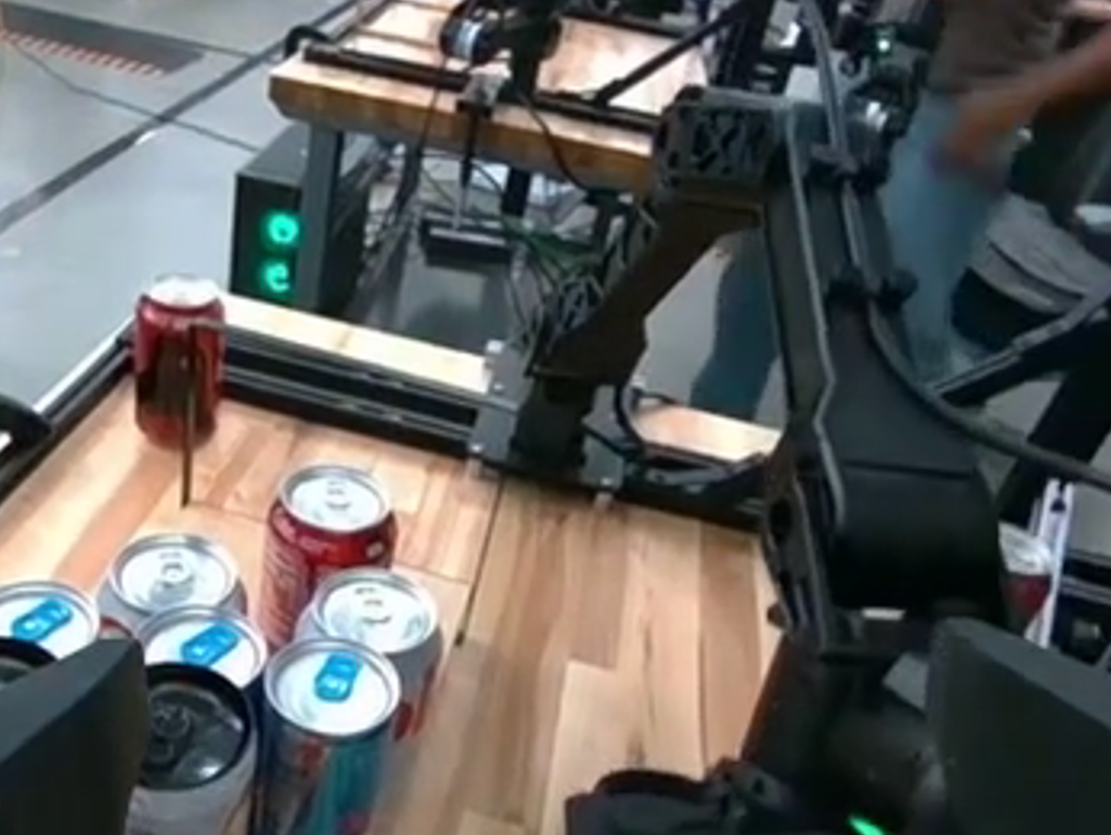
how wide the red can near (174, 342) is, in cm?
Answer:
Around 6.7 centimetres, I'd say.
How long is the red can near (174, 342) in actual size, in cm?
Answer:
About 12.9 centimetres.
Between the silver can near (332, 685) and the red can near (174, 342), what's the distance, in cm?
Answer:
~42.9 centimetres
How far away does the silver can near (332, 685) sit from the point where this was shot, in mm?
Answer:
It's about 398 millimetres away.
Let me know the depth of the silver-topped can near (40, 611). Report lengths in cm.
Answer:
Roughly 40.4 centimetres.
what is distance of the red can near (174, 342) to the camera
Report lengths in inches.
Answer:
Somewhere near 29.8 inches.
